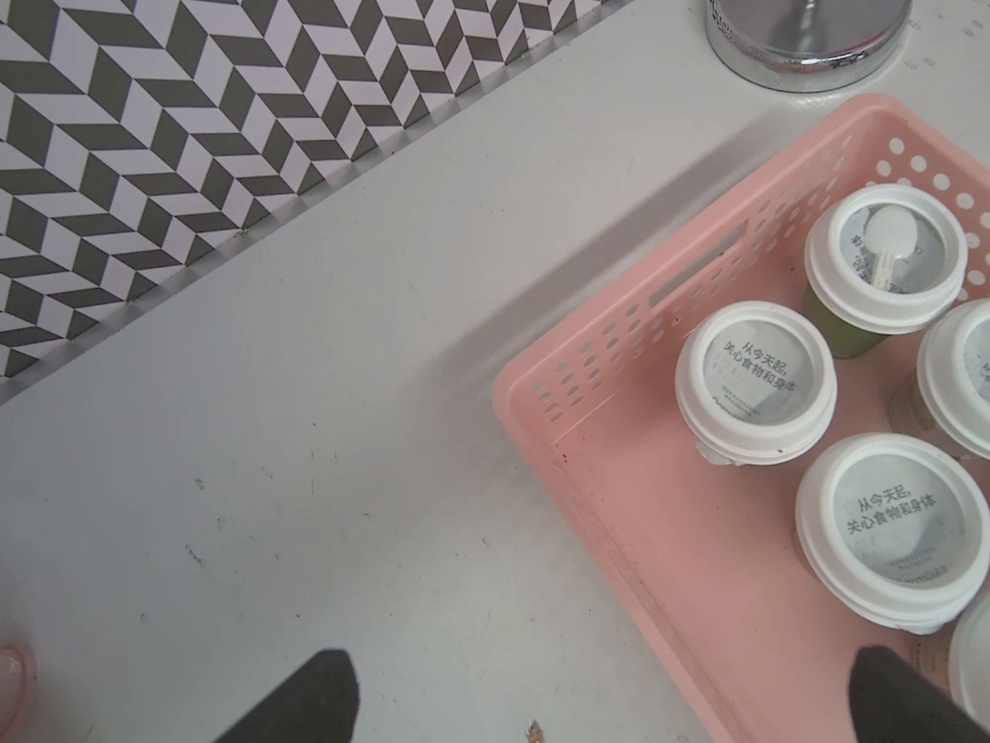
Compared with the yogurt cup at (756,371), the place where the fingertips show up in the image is lower.
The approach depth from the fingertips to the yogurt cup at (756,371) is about 15.2cm.
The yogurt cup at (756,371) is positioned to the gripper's right.
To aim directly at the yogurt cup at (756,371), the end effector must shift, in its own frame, down.
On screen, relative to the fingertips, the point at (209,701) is lower.
